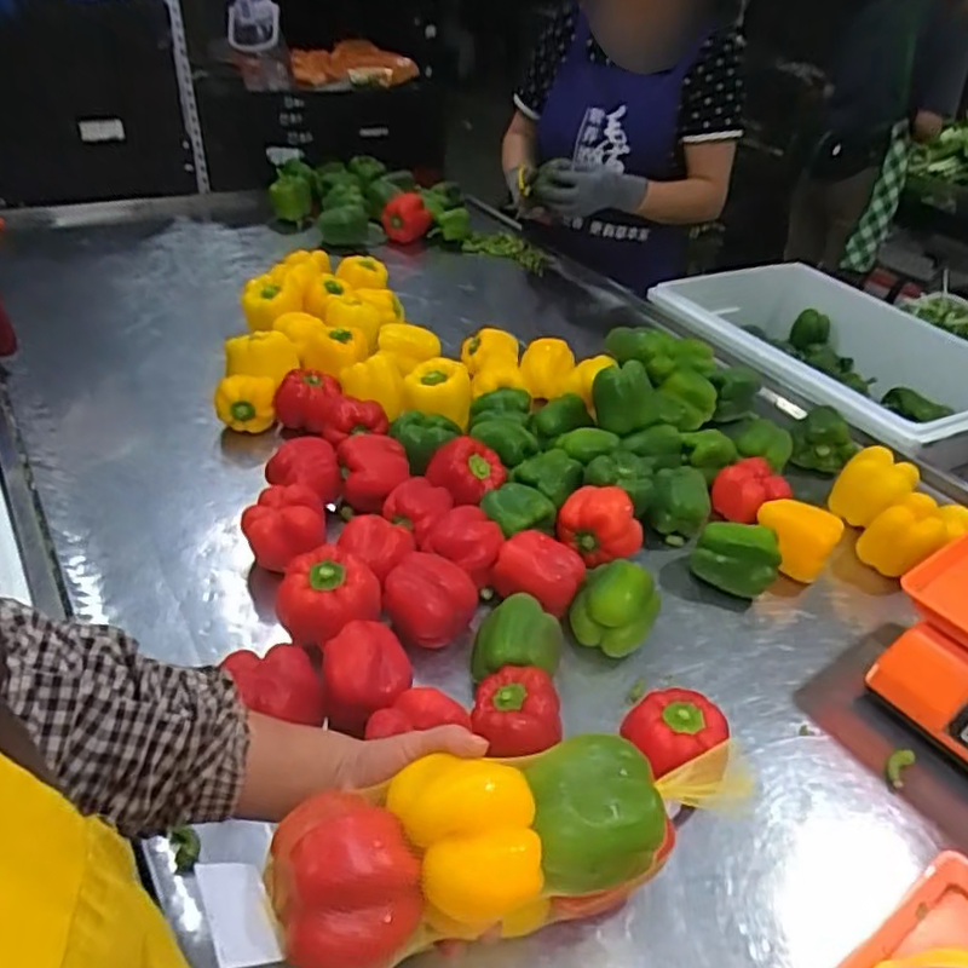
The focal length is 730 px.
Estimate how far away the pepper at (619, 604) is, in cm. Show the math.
Edge pixels: (637, 562), (595, 650)
Real span ≈ 9.9 cm
Span in the image = √((637 − 595)² + (650 − 562)²) = 98 px
Distance from the camera = focal length × real span / span in the image = 730 × 9.9 / 98 = 73.7 cm
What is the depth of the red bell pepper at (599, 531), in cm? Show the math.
Edge pixels: (556, 528), (642, 528)
Real span ≈ 9.6 cm
Span in the image = 642 − 556 = 86 px
Distance from the camera = focal length × real span / span in the image = 730 × 9.6 / 86 = 81.5 cm
